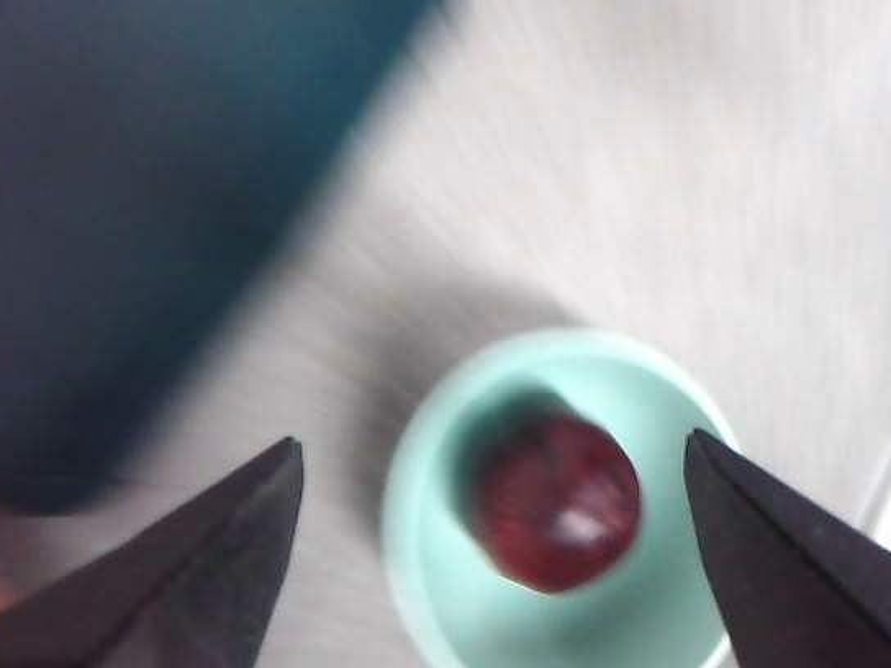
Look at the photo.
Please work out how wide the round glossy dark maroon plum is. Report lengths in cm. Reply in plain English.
About 6 centimeters across.
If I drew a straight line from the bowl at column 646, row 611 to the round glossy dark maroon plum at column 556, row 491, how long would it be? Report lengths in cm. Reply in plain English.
approx 7 centimeters
